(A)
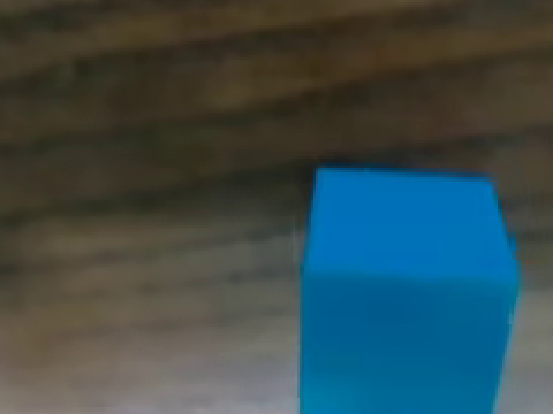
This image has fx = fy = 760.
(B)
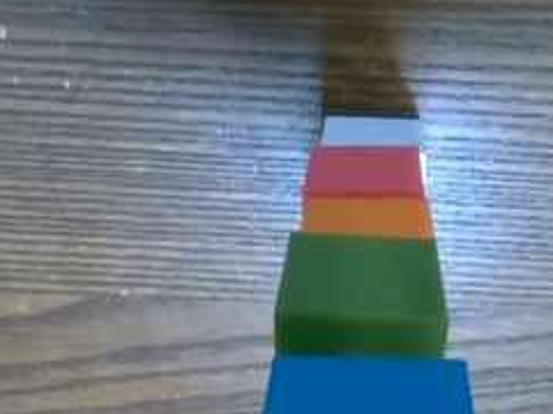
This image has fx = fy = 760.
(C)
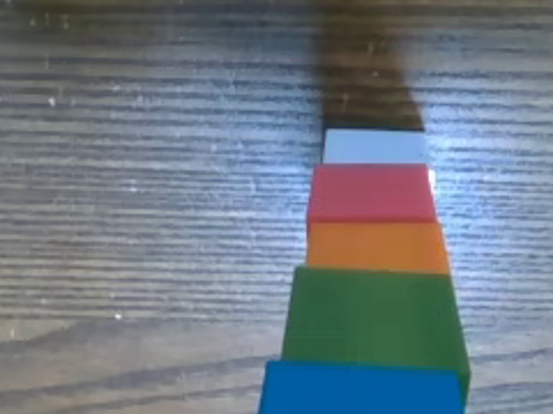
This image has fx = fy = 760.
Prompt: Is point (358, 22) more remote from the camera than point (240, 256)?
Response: nope

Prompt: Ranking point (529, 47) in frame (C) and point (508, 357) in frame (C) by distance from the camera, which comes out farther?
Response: Point (508, 357) in frame (C) lies farther out.

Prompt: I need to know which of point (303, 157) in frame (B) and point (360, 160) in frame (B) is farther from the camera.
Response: Point (303, 157) in frame (B) is more distant.

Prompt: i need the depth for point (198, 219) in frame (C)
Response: I'd estimate 20.8cm.

